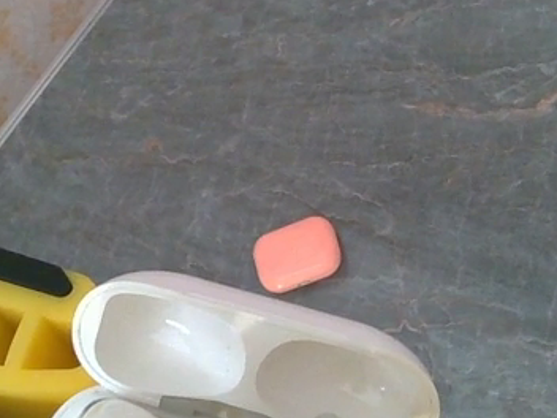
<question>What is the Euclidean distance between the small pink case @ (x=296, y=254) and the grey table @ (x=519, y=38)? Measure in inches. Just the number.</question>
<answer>9.0</answer>
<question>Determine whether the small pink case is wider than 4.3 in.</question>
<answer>no</answer>
